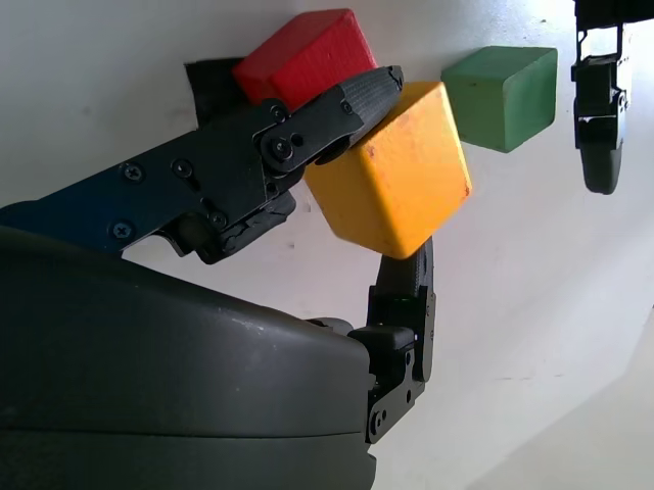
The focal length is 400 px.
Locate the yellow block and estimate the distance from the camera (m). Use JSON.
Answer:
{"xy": [393, 179], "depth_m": 0.125}

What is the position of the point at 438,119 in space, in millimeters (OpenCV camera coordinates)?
(34, -41, 131)

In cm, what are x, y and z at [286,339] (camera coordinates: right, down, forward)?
(-0.9, 1.7, 7.4)

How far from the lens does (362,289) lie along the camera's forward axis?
11.49 inches

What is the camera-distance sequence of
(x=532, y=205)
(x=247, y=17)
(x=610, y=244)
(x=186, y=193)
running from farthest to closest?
(x=610, y=244)
(x=532, y=205)
(x=247, y=17)
(x=186, y=193)

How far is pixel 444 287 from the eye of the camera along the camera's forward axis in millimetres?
328

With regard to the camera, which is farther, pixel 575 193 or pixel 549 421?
pixel 549 421

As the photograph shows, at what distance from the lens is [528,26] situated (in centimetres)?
26.6

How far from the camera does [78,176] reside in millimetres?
174

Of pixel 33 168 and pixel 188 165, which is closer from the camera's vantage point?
pixel 188 165

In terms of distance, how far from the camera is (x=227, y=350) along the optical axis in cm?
6.4

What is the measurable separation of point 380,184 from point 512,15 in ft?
0.69

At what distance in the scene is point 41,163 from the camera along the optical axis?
16.6 cm

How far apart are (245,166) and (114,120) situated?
0.12 metres

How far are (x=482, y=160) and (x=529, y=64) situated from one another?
0.282 feet

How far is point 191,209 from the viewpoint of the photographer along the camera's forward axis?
0.262 ft

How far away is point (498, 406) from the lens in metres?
0.45

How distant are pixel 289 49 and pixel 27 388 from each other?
0.15m
